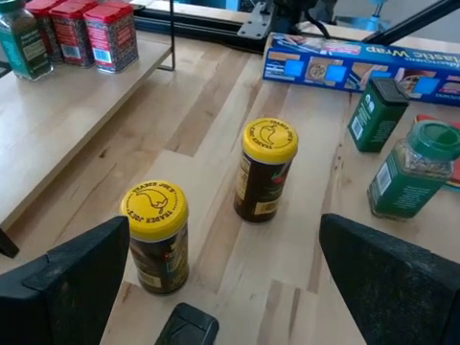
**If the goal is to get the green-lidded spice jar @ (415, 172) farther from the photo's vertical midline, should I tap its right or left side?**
left

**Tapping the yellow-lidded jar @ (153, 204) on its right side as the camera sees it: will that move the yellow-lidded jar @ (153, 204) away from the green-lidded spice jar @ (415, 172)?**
yes

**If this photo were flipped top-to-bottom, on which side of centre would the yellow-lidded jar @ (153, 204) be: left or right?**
left

